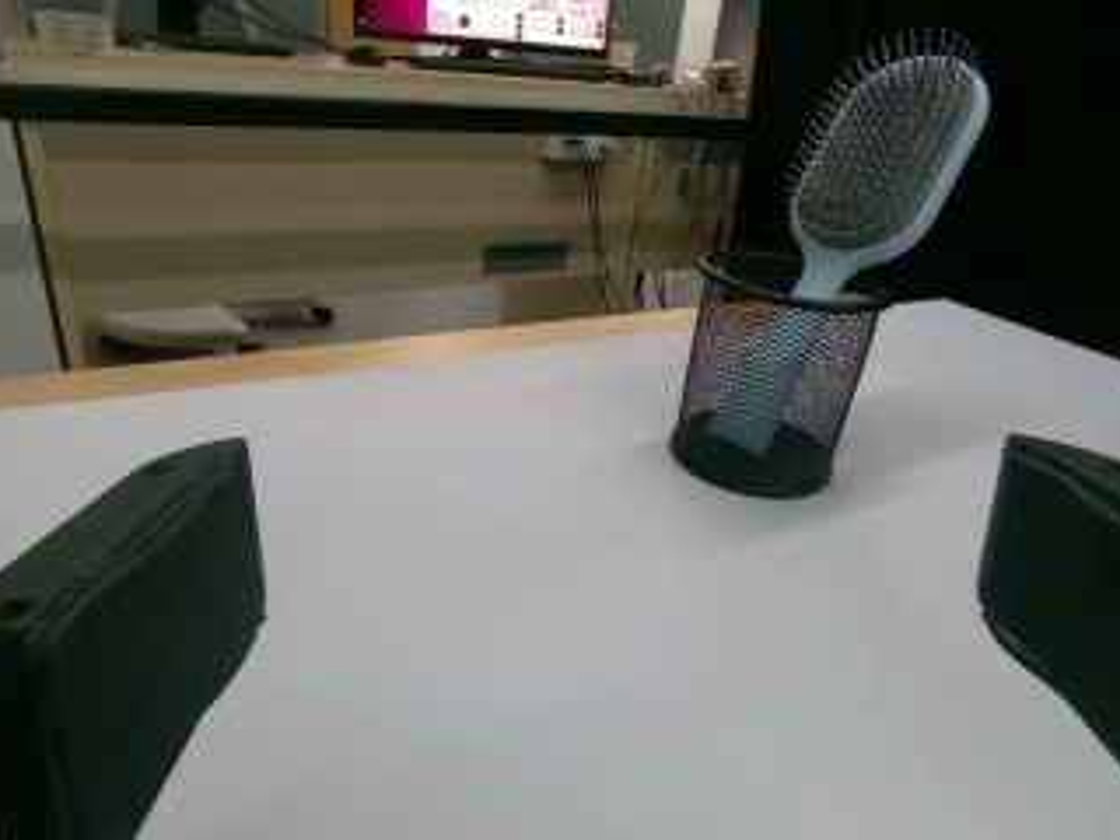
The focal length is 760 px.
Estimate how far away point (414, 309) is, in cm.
238.3
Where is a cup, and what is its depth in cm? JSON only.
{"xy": [778, 344], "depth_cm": 33.2}
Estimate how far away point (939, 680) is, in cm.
25.9
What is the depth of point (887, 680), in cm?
25.7
